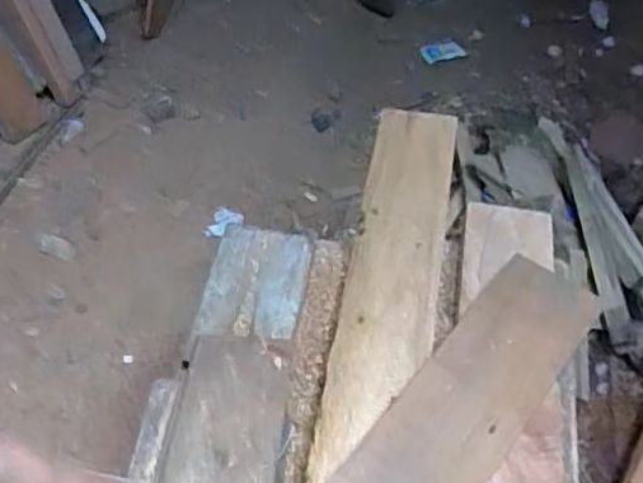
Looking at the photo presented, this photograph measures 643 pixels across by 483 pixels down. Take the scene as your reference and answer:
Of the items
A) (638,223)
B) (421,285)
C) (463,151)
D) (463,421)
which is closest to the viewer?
(463,421)

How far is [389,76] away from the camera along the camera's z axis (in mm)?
2073

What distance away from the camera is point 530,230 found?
0.985 meters

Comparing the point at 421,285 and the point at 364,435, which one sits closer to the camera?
the point at 364,435

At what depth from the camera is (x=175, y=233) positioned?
5.700 feet

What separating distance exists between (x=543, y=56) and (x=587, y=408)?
1.253 meters

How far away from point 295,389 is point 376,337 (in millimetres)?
106

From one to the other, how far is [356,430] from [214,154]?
1.239 metres

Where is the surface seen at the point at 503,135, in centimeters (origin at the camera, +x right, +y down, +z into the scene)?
(41.5, -24.9, 178.1)

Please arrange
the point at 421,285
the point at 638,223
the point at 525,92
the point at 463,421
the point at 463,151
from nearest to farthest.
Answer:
the point at 463,421, the point at 421,285, the point at 638,223, the point at 463,151, the point at 525,92

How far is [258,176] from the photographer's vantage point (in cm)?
185.9

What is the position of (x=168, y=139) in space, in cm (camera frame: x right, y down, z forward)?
(-40.0, -26.8, 190.8)

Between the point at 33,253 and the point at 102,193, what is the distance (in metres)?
0.220

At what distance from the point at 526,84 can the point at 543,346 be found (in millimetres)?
1446

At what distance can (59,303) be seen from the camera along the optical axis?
1611 mm

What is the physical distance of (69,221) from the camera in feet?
5.623

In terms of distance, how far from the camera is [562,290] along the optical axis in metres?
0.903

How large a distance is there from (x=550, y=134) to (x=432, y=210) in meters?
0.969

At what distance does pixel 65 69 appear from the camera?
6.172ft

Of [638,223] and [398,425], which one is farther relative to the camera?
[638,223]

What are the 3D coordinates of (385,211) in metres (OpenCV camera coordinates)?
(0.080, -0.040, 0.975)

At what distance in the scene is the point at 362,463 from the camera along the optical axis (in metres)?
0.726

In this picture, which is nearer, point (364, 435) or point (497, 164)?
point (364, 435)
